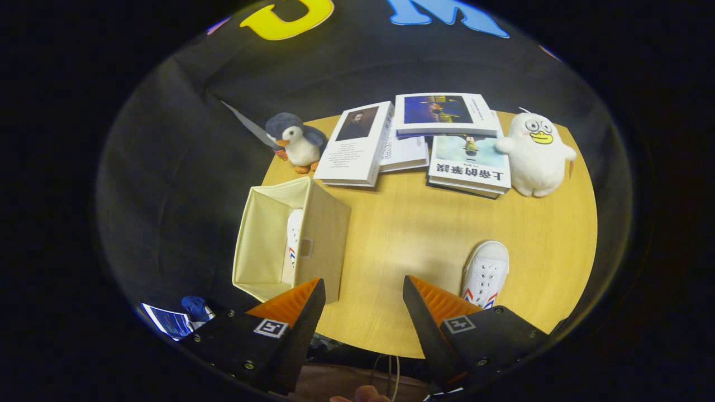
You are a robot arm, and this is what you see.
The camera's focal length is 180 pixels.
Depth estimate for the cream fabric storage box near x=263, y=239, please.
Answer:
roughly 39.1 cm
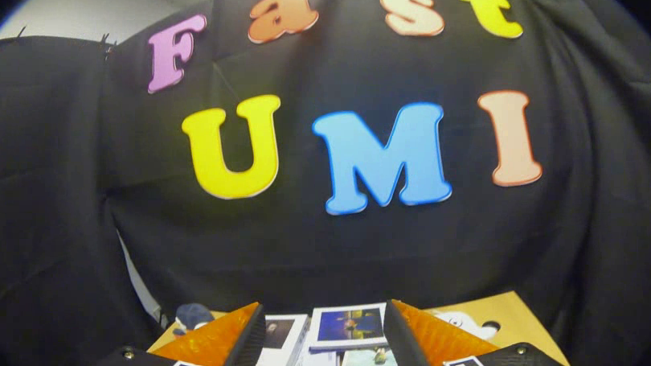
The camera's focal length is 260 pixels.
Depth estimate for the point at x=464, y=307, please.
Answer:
roughly 61.5 cm
